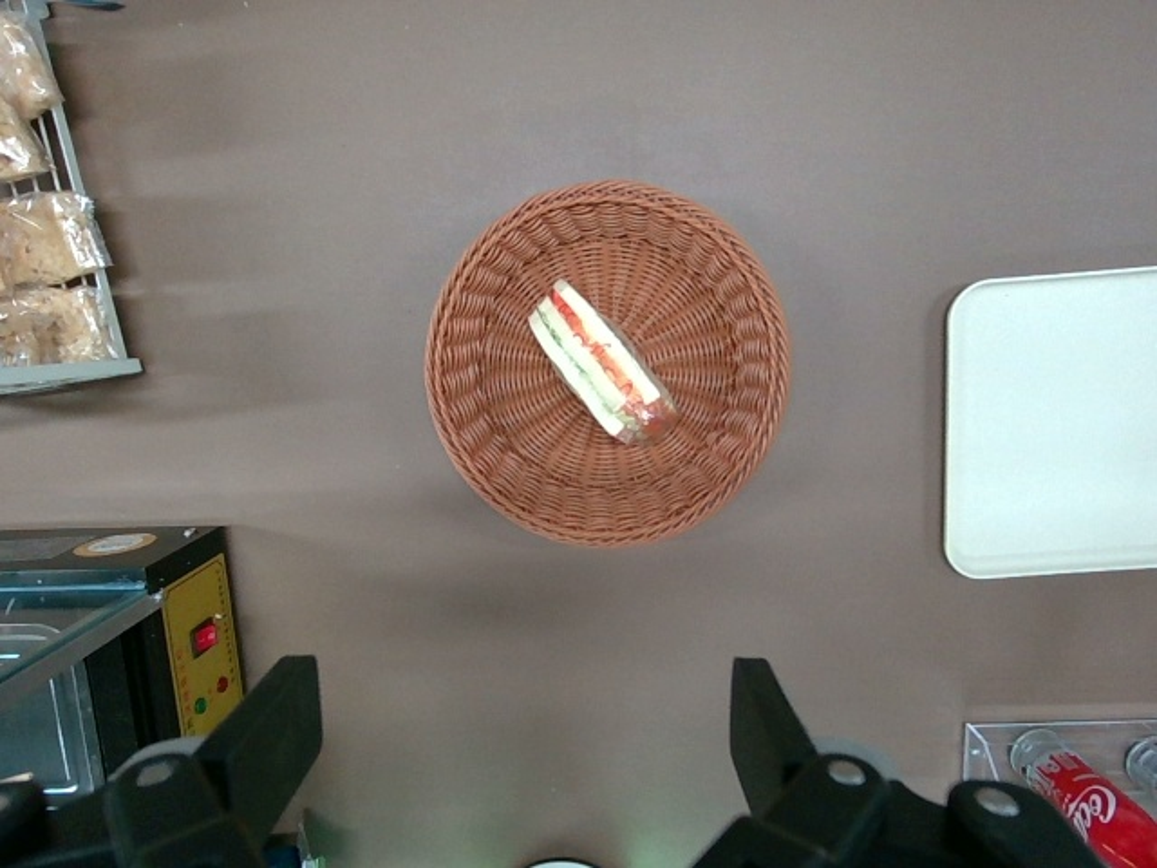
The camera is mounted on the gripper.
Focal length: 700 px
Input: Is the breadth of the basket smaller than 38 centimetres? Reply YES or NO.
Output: YES.
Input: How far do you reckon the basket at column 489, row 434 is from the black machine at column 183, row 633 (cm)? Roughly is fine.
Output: 31 centimetres.
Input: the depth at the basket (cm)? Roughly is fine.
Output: 61 centimetres.
